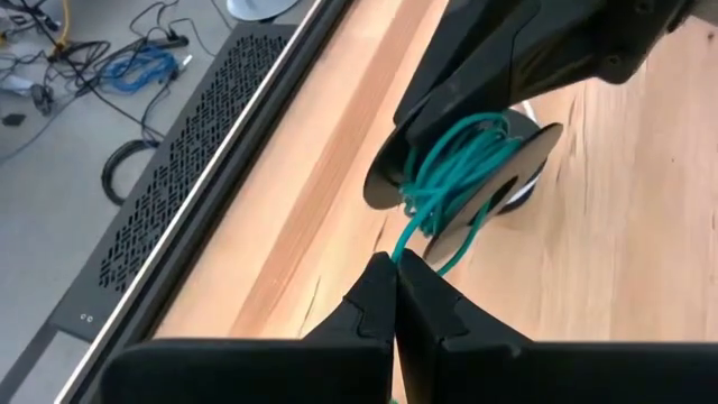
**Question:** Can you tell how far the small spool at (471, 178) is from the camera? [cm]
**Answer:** Roughly 11.5 centimetres.

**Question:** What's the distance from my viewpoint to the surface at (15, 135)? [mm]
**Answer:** Depth: 1605 millimetres.

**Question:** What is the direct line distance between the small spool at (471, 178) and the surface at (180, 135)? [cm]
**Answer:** They're about 59.2 centimetres apart.

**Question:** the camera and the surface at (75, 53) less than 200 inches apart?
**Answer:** Yes

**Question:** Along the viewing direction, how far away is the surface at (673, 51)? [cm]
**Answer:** It's 27.7 centimetres away.

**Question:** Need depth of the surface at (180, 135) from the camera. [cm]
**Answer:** Somewhere near 59.3 centimetres.

